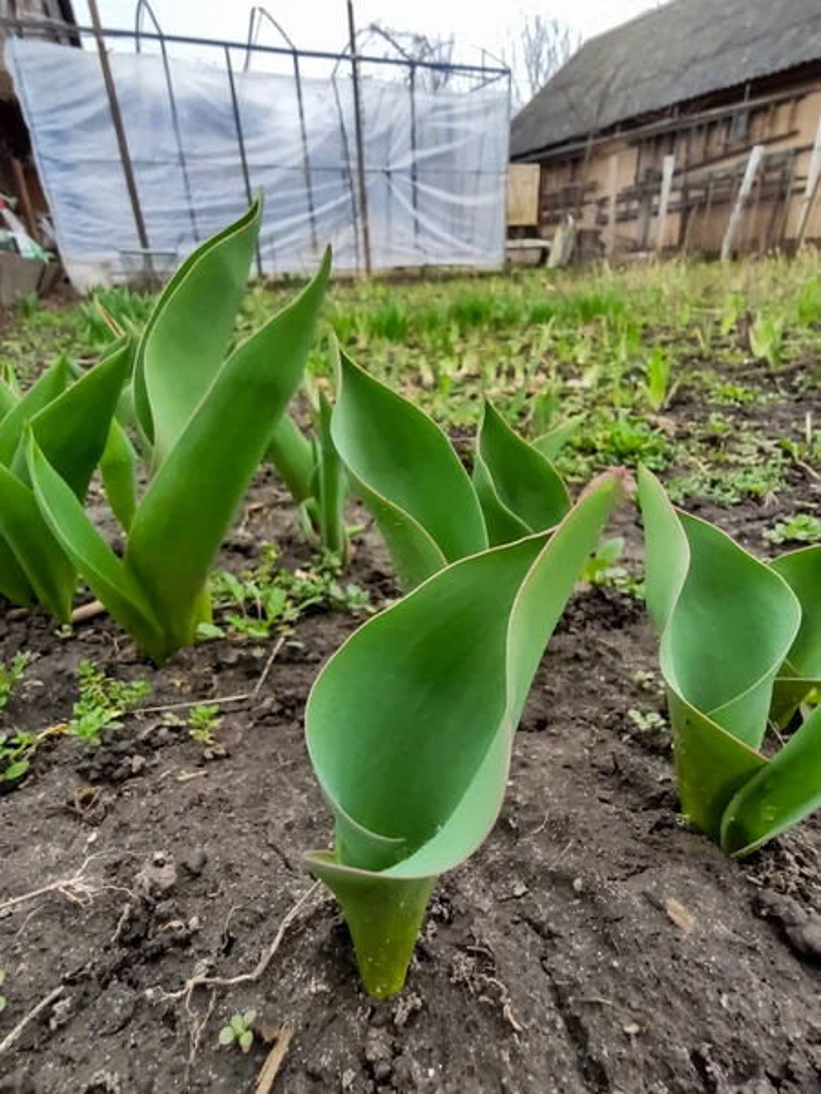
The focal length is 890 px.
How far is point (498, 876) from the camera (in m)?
0.28
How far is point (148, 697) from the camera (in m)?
0.35
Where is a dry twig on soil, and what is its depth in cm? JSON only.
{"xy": [243, 974], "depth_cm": 25.4}
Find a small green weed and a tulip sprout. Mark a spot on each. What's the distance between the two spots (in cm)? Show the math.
Small green weed: pixel (283, 593), depth ~ 40.7 cm
Tulip sprout: pixel (435, 728), depth ~ 23.6 cm
Difference in the image plane ~ 7.0 cm
Depth difference = 40.7 - 23.6 = 17.1 cm
Straight-line distance = sqrt(difference in the image plane**2 + depth difference**2) = sqrt(7.0**2 + 17.1**2) = 18.5 cm
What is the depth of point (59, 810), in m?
0.31
